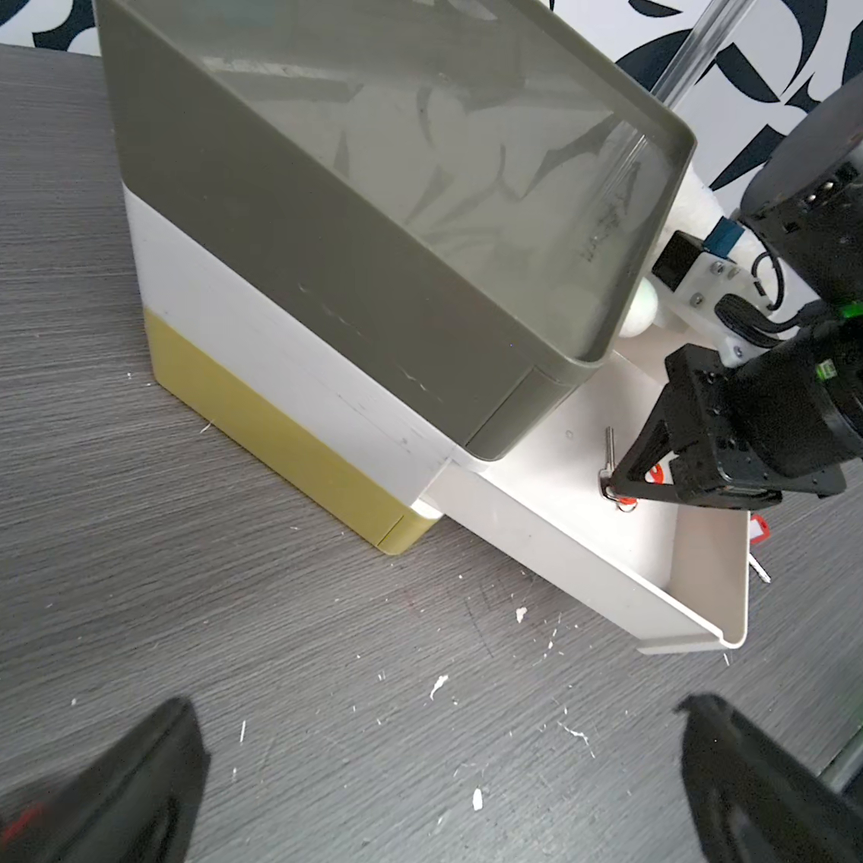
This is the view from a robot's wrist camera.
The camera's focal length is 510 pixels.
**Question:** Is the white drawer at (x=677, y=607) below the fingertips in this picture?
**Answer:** No.

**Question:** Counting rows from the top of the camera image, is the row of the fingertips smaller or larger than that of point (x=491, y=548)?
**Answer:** The row number is larger for the fingertips.

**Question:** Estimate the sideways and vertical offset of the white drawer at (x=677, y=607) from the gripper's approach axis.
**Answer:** Go 11.8 cm right and 9.2 cm down.

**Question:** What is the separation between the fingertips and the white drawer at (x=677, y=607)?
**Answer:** About 19.4 cm from the white drawer at (x=677, y=607).

